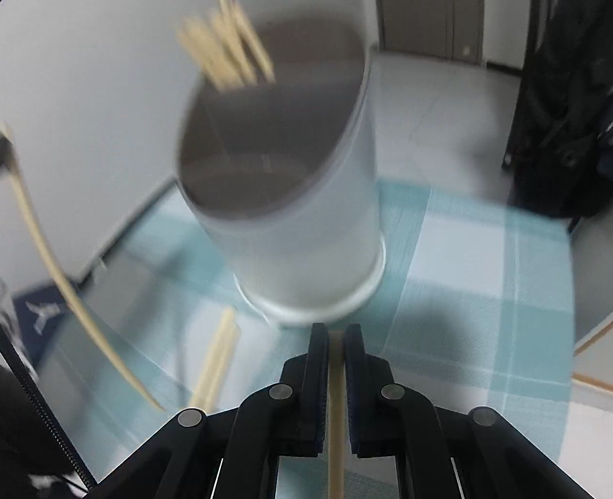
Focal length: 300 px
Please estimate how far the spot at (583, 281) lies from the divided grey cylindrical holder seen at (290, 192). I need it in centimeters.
~49.4 centimeters
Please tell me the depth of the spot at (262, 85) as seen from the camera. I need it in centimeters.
~15.4 centimeters
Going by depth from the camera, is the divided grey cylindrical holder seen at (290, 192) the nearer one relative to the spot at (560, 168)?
Yes
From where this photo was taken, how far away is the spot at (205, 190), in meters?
~0.151 meters
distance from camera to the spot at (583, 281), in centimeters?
~31.9 centimeters
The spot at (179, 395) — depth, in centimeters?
~18.6 centimeters
